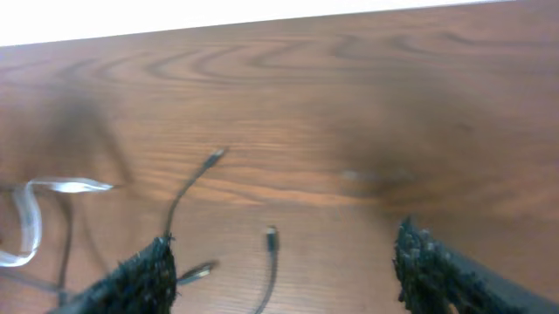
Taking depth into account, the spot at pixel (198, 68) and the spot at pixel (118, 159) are 7.9 inches apart.
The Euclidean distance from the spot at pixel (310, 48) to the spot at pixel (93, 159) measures 15.5 inches.
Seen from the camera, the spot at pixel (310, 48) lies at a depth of 18.4 inches.
